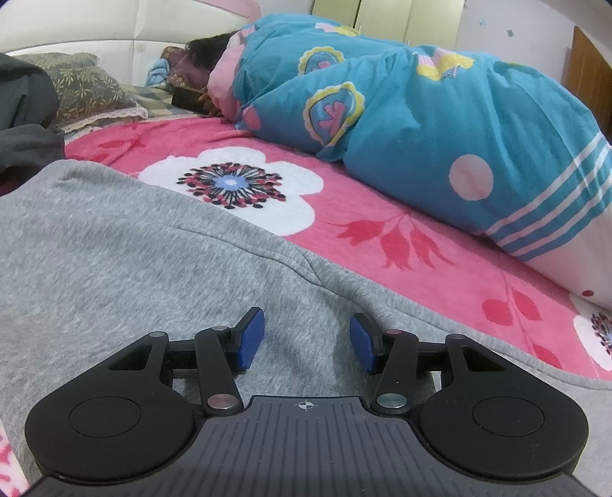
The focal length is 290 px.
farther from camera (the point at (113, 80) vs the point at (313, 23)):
The point at (313, 23).
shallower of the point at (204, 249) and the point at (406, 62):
The point at (204, 249).
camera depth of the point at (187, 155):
38.4 cm.
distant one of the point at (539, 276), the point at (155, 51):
The point at (155, 51).
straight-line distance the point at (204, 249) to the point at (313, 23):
74.3 cm.
